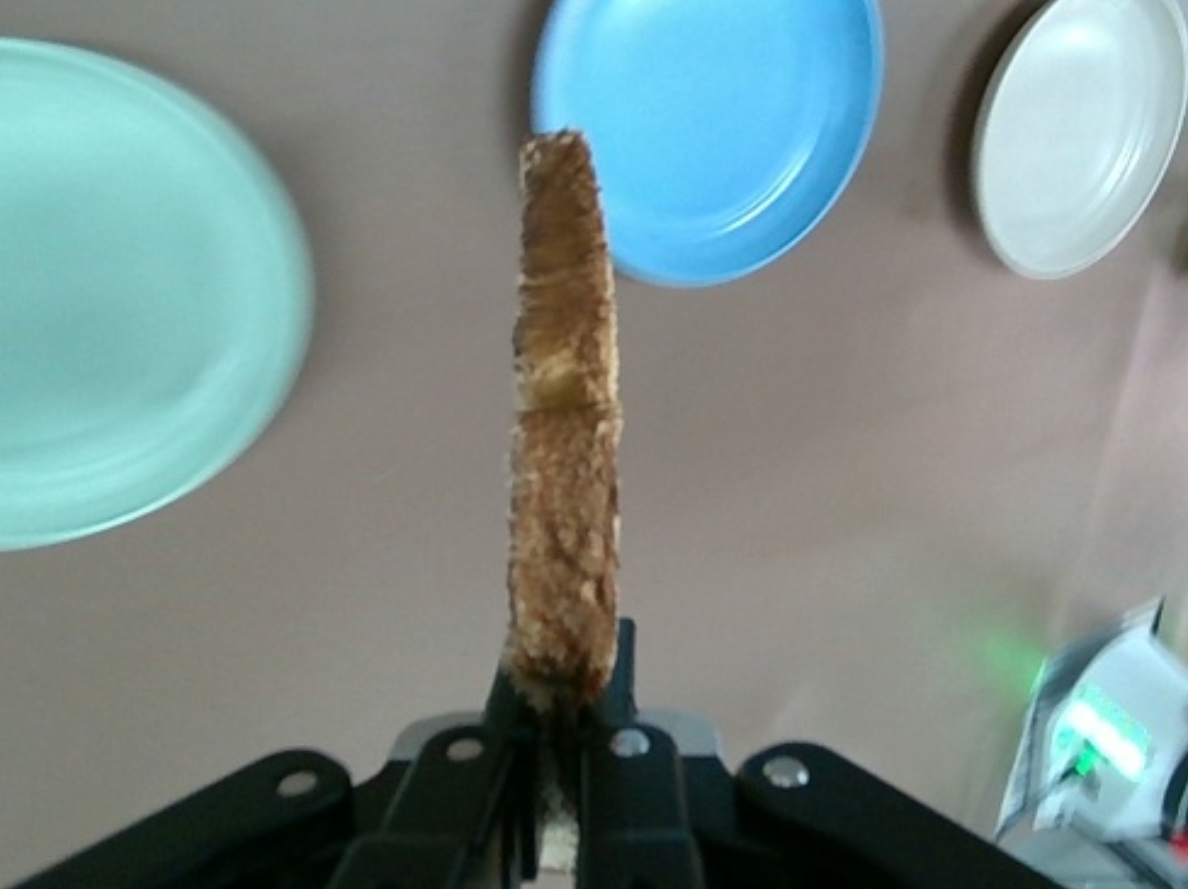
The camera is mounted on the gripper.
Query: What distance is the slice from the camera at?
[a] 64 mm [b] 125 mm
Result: b
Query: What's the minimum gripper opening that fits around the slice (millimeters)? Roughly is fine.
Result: 14 mm
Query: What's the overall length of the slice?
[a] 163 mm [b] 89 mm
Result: b
